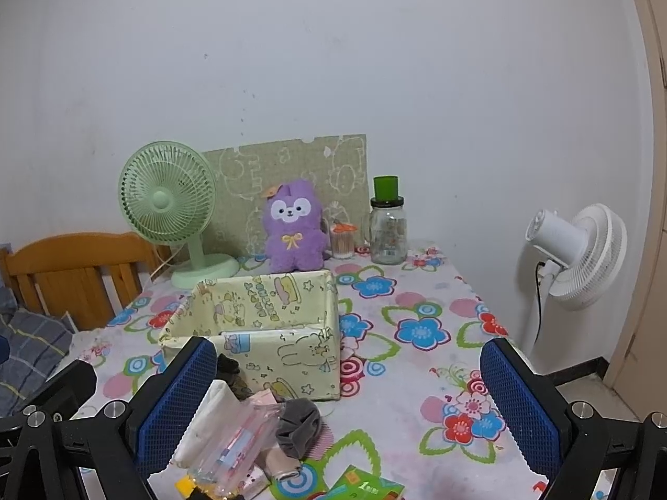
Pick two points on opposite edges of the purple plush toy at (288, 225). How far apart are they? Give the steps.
Physical size ≈ 12.8 cm
Opposite edges: (264, 227), (321, 224)
Apparent size = √((321 − 264)² + (227 − 224)²) = 57 px
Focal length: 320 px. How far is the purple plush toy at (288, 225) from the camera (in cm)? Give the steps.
Depth = focal length × physical size ÷ apparent size = 320 × 12.8 ÷ 57 = 71.9 cm
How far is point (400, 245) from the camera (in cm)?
68.9
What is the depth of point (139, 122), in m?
0.69
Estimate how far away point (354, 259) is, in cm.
73.7
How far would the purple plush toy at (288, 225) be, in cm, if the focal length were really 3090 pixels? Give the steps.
Depth = focal length × physical size ÷ apparent size = 3090 × 12.8 ÷ 57 = 693.9 cm
